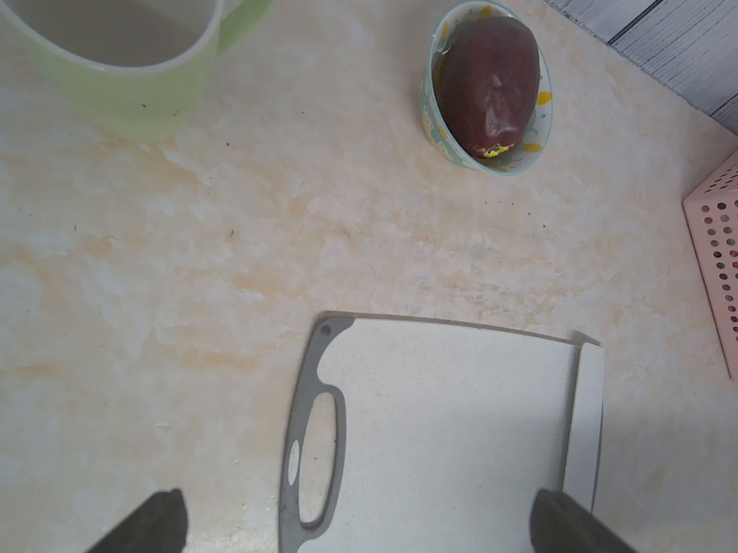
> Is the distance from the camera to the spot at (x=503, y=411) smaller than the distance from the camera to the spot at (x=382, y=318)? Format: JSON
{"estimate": false}
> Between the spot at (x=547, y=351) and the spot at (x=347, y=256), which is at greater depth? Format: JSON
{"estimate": "spot at (x=547, y=351)"}
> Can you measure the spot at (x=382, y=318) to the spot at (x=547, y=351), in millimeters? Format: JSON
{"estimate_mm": 191}
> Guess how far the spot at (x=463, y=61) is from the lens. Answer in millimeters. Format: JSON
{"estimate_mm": 268}
